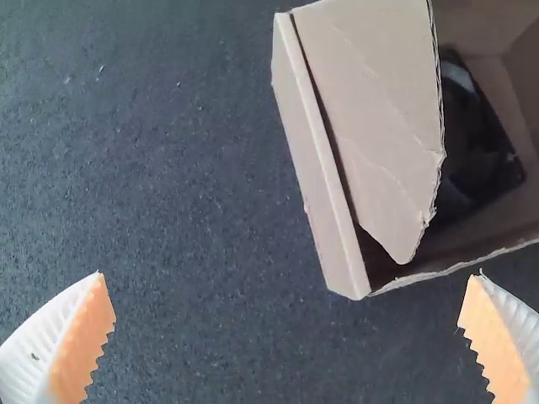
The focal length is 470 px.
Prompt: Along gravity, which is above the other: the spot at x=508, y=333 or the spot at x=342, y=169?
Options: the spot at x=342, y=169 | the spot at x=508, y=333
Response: the spot at x=508, y=333

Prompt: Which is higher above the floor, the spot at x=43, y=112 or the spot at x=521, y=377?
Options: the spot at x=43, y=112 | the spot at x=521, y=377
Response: the spot at x=521, y=377

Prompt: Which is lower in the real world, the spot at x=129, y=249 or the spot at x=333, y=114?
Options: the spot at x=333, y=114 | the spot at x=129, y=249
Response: the spot at x=129, y=249

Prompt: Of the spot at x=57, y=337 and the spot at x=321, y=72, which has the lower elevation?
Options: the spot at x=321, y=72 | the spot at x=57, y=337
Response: the spot at x=321, y=72

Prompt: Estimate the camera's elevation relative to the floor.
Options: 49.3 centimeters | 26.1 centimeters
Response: 26.1 centimeters

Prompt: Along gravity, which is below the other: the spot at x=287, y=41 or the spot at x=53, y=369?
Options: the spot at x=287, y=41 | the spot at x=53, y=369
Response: the spot at x=287, y=41

